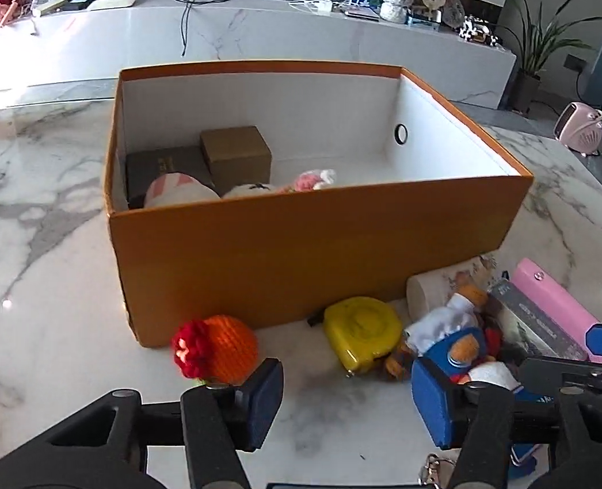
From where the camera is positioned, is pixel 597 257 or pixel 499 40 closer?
pixel 597 257

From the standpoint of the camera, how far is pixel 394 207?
0.26 meters

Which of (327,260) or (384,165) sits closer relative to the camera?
(327,260)

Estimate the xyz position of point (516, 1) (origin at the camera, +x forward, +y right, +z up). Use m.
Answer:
(1.684, 1.015, 1.223)

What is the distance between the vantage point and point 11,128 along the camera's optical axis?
47.2cm

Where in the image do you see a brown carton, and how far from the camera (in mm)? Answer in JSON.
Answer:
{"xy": [237, 156], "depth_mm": 374}

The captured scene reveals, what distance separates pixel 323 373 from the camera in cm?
27.8

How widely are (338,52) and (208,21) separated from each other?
0.53 m

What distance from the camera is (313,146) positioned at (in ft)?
1.51

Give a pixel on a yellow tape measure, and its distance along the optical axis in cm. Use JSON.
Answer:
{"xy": [364, 332], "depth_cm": 28.2}

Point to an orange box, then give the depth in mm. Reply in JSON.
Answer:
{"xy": [315, 249], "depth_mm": 258}

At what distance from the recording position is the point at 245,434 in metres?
0.10

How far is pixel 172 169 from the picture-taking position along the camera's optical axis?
0.36 meters

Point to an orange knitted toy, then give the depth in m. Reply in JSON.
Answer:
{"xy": [220, 347], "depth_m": 0.240}

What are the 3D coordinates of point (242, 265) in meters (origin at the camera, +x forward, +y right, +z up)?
(0.247, -0.034, -0.012)

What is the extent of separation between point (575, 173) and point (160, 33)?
4.907ft

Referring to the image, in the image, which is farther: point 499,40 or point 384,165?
point 499,40

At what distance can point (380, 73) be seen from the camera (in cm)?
42.3

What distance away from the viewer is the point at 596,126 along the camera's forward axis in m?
1.57

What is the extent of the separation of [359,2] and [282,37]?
1.406 ft

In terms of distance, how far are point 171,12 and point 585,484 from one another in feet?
5.68

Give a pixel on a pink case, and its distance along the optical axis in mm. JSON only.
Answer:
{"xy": [562, 301], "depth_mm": 254}
